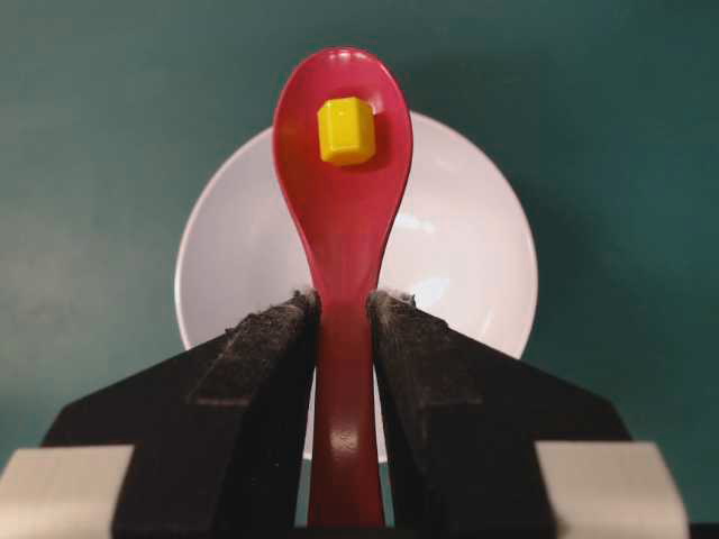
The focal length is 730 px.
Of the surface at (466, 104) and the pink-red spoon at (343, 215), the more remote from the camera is the surface at (466, 104).
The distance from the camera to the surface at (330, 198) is 171mm.
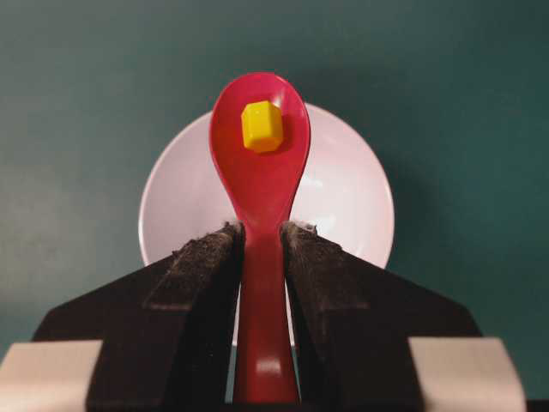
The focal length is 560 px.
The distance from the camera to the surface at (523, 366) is 364mm.
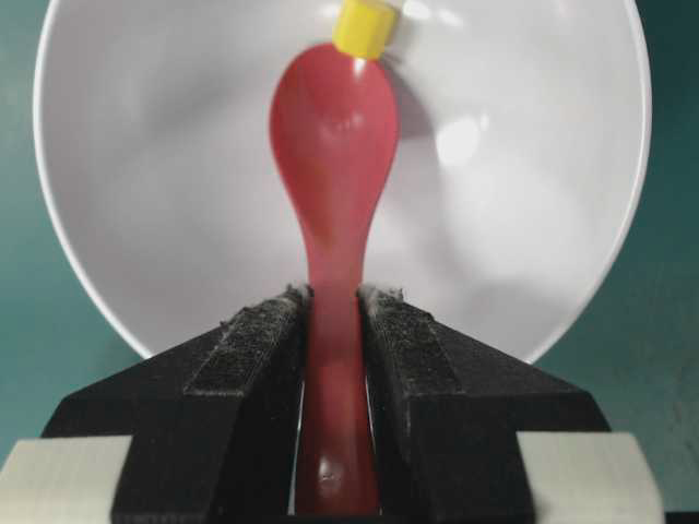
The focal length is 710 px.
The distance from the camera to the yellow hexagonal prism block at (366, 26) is 202mm.
